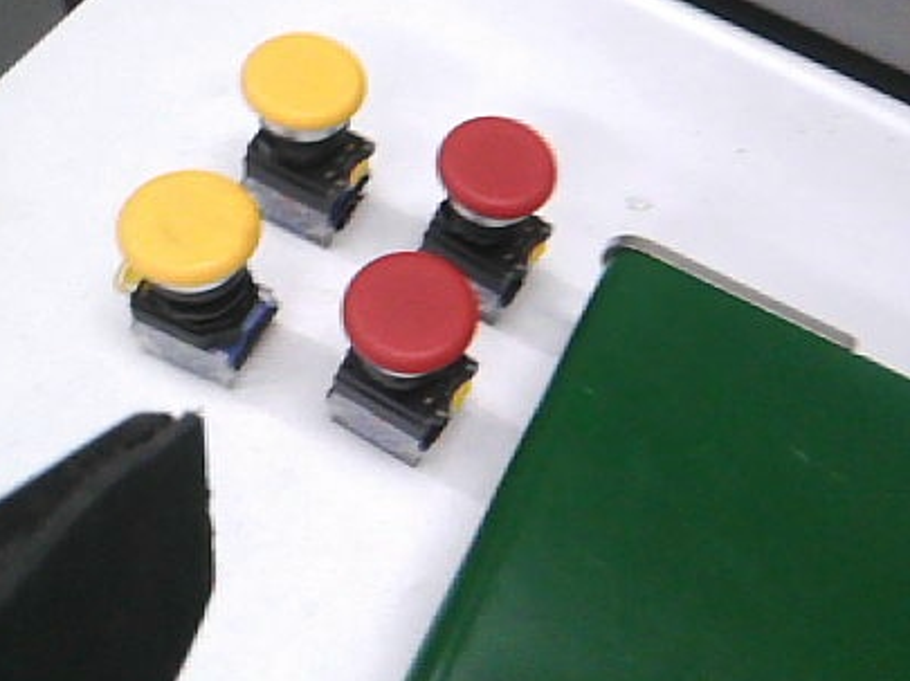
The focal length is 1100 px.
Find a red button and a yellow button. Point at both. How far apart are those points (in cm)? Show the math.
Red button: pixel (412, 309), depth ≈ 30.6 cm
Yellow button: pixel (306, 84), depth ≈ 34.1 cm
Offset across the image ≈ 7.7 cm
Depth offset = 34.1 − 30.6 = 3.5 cm
Distance = √(offset across the image² + depth offset²) = √(7.7² + 3.5²) = 8.5 cm
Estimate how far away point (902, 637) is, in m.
0.29
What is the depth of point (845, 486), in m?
0.31
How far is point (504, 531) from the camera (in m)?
0.28
